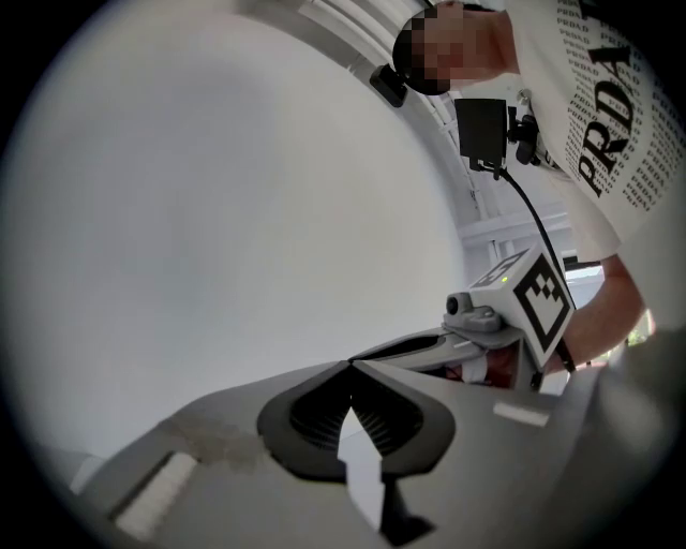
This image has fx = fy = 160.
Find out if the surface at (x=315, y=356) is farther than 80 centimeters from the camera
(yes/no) no
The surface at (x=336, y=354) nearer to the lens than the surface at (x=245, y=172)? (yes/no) no
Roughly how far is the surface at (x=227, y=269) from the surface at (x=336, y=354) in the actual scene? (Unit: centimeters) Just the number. 33.1
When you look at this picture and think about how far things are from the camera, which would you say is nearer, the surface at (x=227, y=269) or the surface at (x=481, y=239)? surface at (x=227, y=269)
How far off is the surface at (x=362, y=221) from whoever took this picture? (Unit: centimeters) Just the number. 54.3
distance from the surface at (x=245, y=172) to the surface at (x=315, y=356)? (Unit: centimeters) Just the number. 47.6
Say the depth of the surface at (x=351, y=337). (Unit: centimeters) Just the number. 44.9
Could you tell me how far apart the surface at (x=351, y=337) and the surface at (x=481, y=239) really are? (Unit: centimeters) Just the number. 211.6
